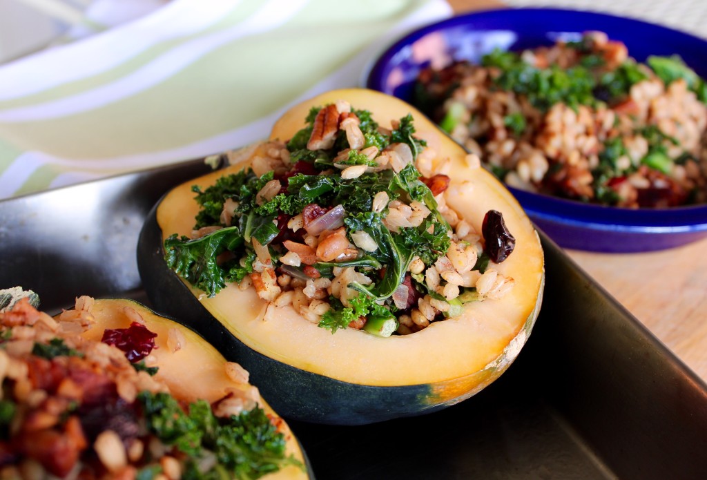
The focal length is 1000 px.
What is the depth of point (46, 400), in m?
0.233
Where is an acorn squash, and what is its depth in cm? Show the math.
Position in the image: (350, 352)
Endpoints: (152, 301), (539, 306)
Span in the image = √((539 - 152)² + (306 - 301)²) = 387 px
Real span ≈ 11.3 cm
Distance from the camera = focal length · real span / span in the image = 1000 · 11.3 / 387 = 29.2 cm
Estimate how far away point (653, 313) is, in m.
0.370
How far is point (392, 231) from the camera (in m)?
0.296
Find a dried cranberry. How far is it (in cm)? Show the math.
Position in the image: (131, 340)
Endpoints: (103, 334), (154, 346)
Span in the image = √((154 - 103)² + (346 - 334)²) = 52 px
Real span ≈ 1.4 cm
Distance from the camera = focal length · real span / span in the image = 1000 · 1.4 / 52 = 26.9 cm
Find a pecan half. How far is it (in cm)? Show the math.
Position in the image: (324, 128)
Endpoints: (317, 149), (333, 104)
Span in the image = √((333 - 317)² + (149 - 104)²) = 48 px
Real span ≈ 1.5 cm
Distance from the camera = focal length · real span / span in the image = 1000 · 1.5 / 48 = 31.2 cm
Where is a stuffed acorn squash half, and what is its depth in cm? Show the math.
Position in the image: (350, 262)
Endpoints: (143, 228), (539, 295)
Span in the image = √((539 - 143)² + (295 - 228)²) = 402 px
Real span ≈ 11.9 cm
Distance from the camera = focal length · real span / span in the image = 1000 · 11.9 / 402 = 29.6 cm
